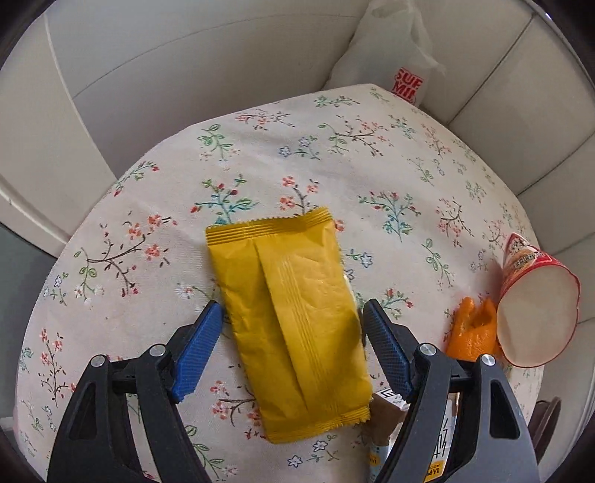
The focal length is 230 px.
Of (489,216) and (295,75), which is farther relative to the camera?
(295,75)

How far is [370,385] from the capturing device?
0.331 ft

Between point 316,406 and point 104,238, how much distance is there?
16.0 centimetres

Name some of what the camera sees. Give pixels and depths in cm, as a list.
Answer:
- worktop (371, 156): 18.1 cm
- yellow wrapper (289, 316): 10.7 cm

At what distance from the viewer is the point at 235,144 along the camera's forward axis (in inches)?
6.23

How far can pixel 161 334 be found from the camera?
0.10 m

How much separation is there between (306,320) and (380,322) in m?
0.04

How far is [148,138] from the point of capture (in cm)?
24.2

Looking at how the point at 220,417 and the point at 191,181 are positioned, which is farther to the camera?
the point at 191,181

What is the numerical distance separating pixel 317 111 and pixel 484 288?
0.785 ft

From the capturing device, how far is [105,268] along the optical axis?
0.11m

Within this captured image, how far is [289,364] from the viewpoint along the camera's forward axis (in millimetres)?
99

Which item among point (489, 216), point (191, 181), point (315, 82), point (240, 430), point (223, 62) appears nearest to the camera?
point (240, 430)

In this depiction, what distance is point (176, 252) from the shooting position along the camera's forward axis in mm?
121

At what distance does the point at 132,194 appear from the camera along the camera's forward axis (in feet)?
0.41

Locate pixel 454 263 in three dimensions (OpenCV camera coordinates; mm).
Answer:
(139, 16, 163)

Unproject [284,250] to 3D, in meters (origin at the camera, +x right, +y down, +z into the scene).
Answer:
(-0.005, 0.003, 0.121)
